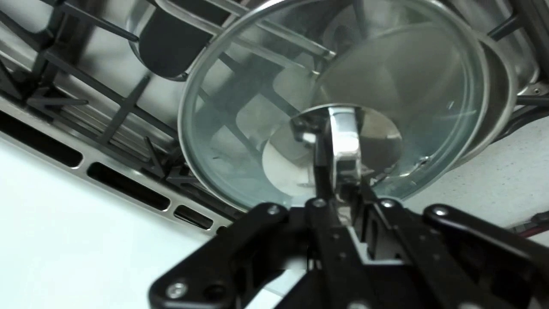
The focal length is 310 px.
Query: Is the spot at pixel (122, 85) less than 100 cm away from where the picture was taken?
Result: Yes
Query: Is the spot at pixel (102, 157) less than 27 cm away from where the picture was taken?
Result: No
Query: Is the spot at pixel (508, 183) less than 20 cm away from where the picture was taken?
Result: No
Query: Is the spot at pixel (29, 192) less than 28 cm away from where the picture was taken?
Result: No
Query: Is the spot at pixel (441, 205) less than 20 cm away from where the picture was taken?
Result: Yes
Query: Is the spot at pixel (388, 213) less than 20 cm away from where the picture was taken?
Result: Yes
